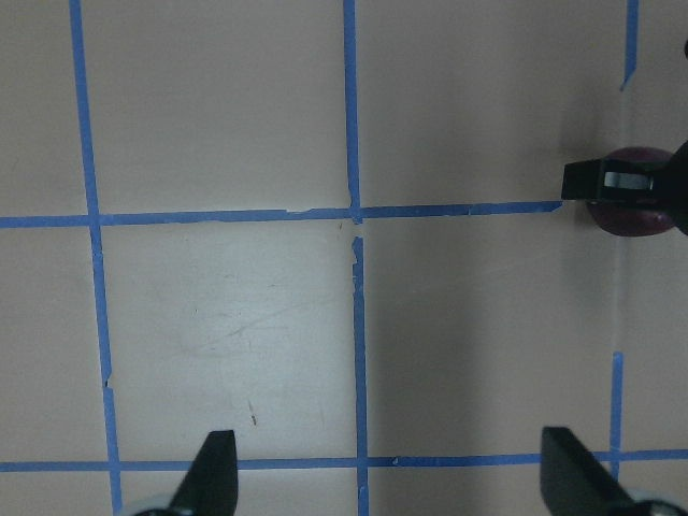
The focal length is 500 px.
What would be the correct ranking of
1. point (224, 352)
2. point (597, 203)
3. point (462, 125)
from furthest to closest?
point (224, 352)
point (462, 125)
point (597, 203)

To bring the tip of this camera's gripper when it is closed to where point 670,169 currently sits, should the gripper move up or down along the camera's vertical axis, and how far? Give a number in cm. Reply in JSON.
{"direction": "up", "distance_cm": 11.4}

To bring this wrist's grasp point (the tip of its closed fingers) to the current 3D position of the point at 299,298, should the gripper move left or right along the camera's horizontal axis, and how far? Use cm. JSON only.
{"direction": "left", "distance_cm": 5.6}

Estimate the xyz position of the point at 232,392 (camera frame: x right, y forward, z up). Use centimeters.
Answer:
(-10.9, 47.5, -12.7)

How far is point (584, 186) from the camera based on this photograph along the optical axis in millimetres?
356

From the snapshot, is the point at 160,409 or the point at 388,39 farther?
the point at 160,409

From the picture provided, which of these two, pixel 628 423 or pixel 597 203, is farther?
pixel 628 423

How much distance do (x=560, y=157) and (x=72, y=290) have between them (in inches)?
18.19

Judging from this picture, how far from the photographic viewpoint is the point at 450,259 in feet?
1.493

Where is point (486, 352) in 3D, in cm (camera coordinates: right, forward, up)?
(13.0, 46.5, -8.6)

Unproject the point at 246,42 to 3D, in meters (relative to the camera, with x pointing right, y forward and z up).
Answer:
(-0.088, 0.436, 0.190)

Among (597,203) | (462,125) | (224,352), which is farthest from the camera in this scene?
(224,352)

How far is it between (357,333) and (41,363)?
0.303 metres

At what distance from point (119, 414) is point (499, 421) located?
36.3 centimetres

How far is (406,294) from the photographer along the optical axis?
1.510ft

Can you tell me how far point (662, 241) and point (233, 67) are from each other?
414 millimetres

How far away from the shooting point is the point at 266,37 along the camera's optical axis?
43.5 cm

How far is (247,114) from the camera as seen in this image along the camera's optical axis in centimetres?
44.3

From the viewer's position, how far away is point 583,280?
0.455 m

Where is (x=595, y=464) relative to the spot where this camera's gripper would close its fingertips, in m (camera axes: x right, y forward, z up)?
(0.048, -0.040, 0.008)

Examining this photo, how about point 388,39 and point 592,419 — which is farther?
point 592,419

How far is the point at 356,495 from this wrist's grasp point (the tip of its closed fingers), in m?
0.367

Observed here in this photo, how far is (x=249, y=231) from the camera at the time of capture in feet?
1.495

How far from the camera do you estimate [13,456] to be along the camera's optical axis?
0.487m

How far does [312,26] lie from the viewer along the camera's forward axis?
0.433 m

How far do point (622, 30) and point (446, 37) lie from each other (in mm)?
152

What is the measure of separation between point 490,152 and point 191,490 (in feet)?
1.301
